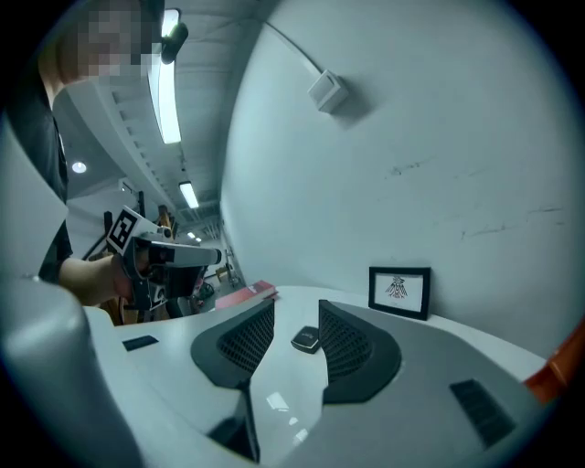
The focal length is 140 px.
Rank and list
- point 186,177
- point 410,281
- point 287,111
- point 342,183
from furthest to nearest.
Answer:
point 186,177
point 287,111
point 342,183
point 410,281

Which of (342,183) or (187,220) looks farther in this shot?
(187,220)

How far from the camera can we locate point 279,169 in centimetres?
58.7

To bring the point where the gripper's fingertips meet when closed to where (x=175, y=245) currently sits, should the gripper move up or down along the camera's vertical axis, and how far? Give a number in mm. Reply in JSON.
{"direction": "up", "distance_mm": 38}

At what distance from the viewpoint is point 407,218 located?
0.790 feet

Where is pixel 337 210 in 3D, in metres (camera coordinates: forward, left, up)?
(0.393, -0.132, 0.070)

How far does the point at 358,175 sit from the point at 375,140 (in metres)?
0.09

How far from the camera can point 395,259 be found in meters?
0.28

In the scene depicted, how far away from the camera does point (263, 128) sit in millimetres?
594

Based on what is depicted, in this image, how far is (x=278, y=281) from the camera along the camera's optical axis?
1016 mm

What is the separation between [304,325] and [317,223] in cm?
33.2

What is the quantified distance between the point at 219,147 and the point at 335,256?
7.009 ft

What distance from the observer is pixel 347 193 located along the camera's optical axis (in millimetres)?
348

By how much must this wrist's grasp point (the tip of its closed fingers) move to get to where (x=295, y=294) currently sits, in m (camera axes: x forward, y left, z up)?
(0.456, -0.019, -0.205)

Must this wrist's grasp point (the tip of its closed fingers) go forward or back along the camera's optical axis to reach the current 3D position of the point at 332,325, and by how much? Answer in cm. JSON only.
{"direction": "back", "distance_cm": 2.1}

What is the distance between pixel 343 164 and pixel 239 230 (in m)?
1.64

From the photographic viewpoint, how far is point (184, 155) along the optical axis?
1.60 metres

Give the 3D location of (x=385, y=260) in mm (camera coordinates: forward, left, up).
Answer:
(307, -233, -67)

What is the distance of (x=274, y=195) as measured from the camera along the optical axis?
68.8 centimetres

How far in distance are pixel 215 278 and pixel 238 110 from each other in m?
4.42

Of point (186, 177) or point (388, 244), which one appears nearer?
point (388, 244)

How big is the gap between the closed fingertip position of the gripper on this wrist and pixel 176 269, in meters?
0.20

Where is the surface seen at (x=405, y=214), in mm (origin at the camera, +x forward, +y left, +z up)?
(242, -236, 42)

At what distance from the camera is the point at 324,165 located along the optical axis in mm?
381

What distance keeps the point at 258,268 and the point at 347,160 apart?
1.36 metres

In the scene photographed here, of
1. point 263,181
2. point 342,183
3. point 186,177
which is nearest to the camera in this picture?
point 342,183

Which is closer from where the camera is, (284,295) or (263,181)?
(284,295)
